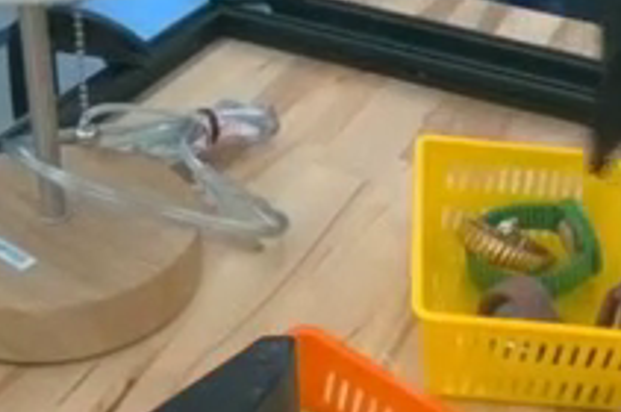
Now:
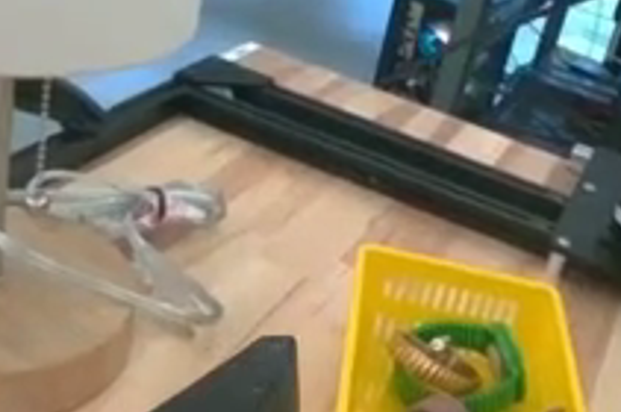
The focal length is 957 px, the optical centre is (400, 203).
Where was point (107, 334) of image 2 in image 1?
[177, 256]
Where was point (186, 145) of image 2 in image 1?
[233, 65]
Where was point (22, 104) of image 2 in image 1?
[60, 45]
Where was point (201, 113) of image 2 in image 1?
[242, 32]
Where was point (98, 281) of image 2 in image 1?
[161, 206]
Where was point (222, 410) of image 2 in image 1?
on the gripper
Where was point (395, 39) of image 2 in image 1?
out of view
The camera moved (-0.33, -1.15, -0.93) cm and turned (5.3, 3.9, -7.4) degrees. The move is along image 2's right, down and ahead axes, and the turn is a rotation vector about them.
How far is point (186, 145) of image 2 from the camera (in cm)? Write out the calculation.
In image 1: (233, 65)
Lens distortion: small
Corrected for the turn = (233, 65) rotated by (-5.3, -3.9, 7.4) degrees = (181, 128)
Shift in y = 128 - 145 = -17 px
Pixels from centre = 128 - 203 = -75 px
Depth = (focal length · move down - pixels from centre · move ahead) / shift = (957 · (-1.15) - (-75) · (-0.93)) / (-17) = (-1100.55 - 69.75) / (-17) = -1170.3 / (-17) = 68.8 cm
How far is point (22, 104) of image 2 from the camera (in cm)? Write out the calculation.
In image 1: (60, 45)
Lens distortion: small
Corrected for the turn = (60, 45) rotated by (-5.3, -3.9, 7.4) degrees = (8, 85)
Shift in y = 85 - 104 = -19 px
Pixels from centre = 85 - 203 = -118 px
Depth = (focal length · move down - pixels from centre · move ahead) / shift = (957 · (-1.15) - (-118) · (-0.93)) / (-19) = (-1100.55 - 109.74) / (-19) = -1210.29 / (-19) = 63.7 cm
